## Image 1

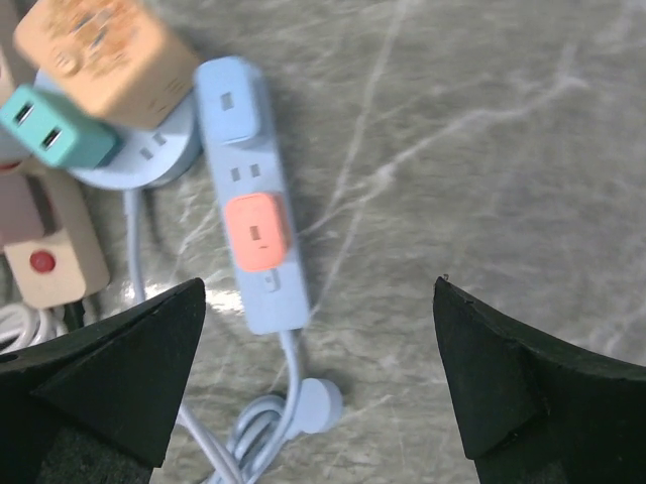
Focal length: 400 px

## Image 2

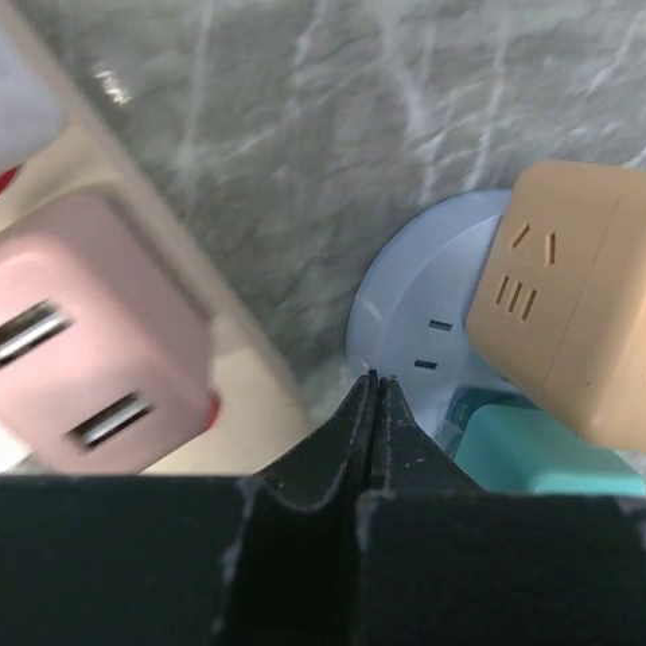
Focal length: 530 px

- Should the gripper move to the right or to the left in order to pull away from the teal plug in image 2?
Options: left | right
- left
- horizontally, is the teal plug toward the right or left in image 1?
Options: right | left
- left
